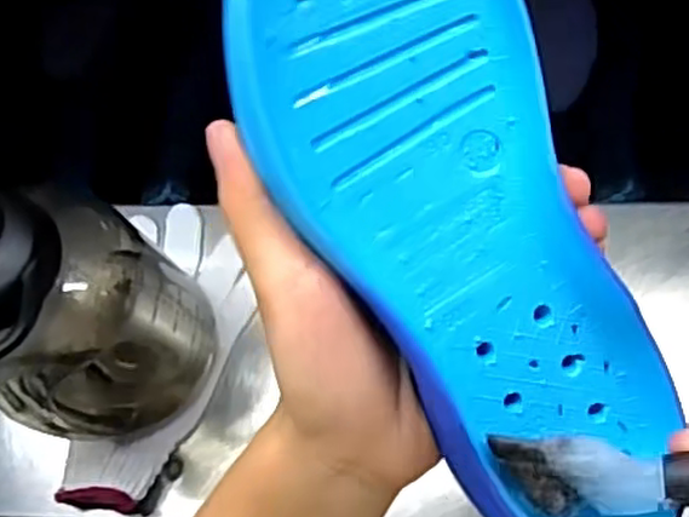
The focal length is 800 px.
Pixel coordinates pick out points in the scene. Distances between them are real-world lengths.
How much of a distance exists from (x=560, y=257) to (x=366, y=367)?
6.9cm

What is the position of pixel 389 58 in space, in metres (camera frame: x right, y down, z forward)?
(0.014, -0.060, 0.238)

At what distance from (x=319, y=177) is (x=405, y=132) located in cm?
3.1

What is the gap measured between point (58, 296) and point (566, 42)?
441 millimetres

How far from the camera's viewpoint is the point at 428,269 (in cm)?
24.5

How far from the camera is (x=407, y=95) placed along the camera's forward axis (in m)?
0.242

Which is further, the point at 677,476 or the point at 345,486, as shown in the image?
the point at 345,486

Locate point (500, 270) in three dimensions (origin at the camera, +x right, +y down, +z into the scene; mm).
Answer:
(49, 4, 248)

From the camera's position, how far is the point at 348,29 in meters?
0.233

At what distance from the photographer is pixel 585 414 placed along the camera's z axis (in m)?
0.257

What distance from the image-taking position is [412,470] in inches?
10.18

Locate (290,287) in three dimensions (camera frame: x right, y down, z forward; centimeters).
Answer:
(-1.5, 0.8, 23.5)

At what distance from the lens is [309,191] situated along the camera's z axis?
23.6 cm

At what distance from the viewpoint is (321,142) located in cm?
23.6

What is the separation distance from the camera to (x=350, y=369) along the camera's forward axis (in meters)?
0.240

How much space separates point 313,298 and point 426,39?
8.5 cm

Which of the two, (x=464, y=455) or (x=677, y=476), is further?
(x=464, y=455)

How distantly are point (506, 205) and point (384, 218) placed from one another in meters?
0.039

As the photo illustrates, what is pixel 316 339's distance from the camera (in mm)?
234

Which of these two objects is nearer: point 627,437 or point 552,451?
point 552,451

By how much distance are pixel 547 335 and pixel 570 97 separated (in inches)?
17.87
